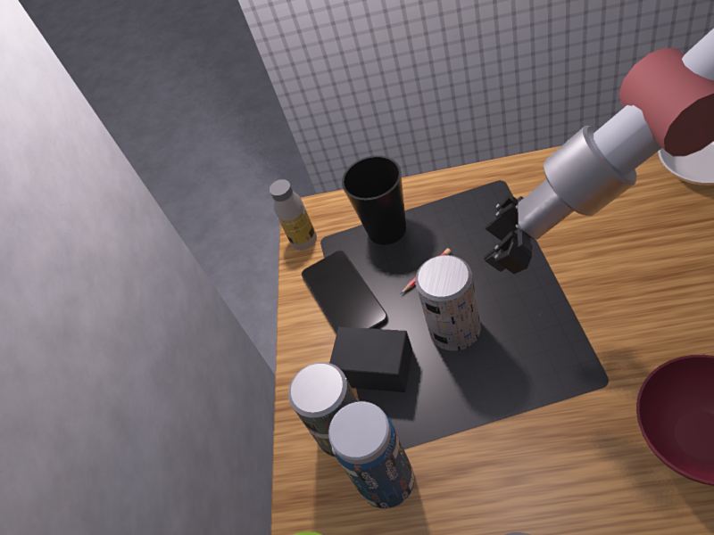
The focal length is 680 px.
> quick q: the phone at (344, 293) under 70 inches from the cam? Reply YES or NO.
YES.
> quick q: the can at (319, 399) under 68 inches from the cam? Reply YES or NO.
YES.
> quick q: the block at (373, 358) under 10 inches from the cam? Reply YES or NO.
NO.
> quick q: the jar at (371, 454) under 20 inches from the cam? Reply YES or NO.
NO.
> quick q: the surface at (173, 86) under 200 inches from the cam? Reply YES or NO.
YES.
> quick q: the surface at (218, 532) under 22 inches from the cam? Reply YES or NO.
NO.
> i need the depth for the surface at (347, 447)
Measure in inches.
25.9
